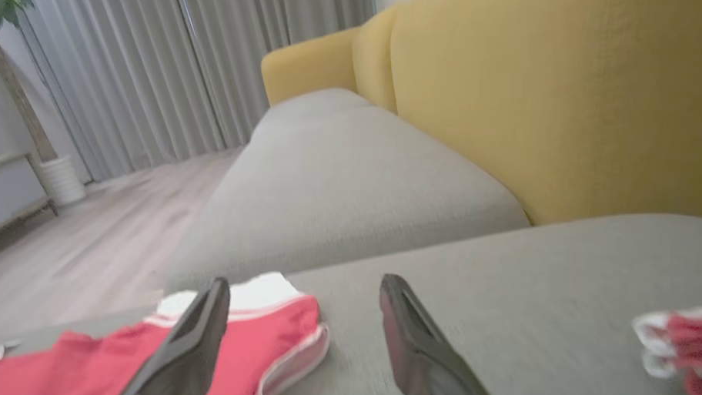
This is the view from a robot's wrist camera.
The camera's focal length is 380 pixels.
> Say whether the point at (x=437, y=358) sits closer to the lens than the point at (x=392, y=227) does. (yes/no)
yes
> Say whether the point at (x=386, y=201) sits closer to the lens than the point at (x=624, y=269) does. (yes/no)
no
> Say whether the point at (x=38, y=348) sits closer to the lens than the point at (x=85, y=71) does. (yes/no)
yes
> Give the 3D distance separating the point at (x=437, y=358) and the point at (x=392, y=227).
Roughly 468 mm in a straight line.
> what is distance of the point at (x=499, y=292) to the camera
295 mm from the camera.
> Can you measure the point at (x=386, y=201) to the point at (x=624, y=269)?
~320 mm
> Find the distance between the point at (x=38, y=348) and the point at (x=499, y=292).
Around 433 mm.
